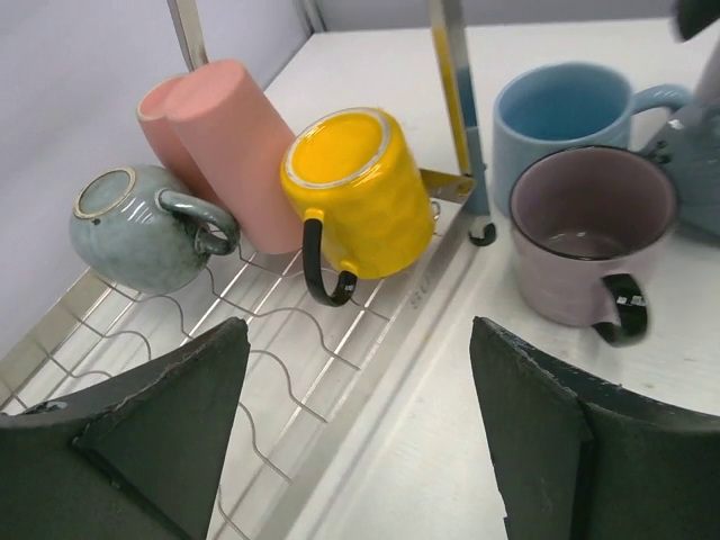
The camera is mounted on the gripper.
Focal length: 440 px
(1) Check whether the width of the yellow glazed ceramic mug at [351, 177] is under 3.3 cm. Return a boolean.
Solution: False
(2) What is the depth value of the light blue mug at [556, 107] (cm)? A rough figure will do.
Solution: Approximately 34 cm
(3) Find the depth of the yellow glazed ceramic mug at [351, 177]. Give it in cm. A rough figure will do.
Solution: Approximately 25 cm
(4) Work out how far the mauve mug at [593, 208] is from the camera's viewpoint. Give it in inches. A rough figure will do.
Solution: Approximately 12 in
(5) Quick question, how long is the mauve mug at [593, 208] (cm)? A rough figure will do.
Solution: Approximately 12 cm
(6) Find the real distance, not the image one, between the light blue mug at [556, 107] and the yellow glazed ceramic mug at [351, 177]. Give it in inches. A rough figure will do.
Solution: Approximately 8 in
